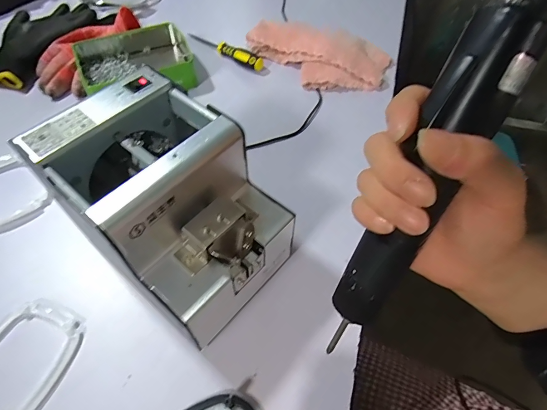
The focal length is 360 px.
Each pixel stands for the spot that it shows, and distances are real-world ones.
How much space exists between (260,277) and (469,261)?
0.590 feet

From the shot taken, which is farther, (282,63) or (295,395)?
(282,63)

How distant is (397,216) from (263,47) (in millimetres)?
450

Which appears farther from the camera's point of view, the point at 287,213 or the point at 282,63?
the point at 282,63

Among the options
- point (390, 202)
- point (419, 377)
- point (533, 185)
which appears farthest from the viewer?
point (533, 185)

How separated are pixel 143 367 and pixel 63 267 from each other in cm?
14.2

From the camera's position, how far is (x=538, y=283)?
0.243 m

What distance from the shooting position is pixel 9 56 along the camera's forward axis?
0.513 meters

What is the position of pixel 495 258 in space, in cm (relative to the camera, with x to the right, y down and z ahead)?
(13.0, 3.1, 21.1)

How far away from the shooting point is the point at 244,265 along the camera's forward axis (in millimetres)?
290

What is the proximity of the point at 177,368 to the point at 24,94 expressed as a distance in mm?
455

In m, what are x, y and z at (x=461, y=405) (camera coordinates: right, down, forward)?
(0.222, 0.236, 0.426)

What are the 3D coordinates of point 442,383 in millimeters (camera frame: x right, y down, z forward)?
(225, 237, 479)

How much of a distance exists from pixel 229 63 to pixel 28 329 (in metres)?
0.431

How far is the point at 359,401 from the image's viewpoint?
44.6 cm

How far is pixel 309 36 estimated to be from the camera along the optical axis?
541 mm

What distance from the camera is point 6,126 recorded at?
0.481 m

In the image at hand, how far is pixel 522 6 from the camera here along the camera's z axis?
0.555 feet

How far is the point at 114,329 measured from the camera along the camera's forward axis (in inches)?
12.93

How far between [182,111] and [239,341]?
21.1cm

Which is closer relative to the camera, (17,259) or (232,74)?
(17,259)

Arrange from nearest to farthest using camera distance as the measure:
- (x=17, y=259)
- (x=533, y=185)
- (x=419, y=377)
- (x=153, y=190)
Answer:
(x=153, y=190)
(x=17, y=259)
(x=419, y=377)
(x=533, y=185)

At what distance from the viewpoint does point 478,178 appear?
17.8 cm
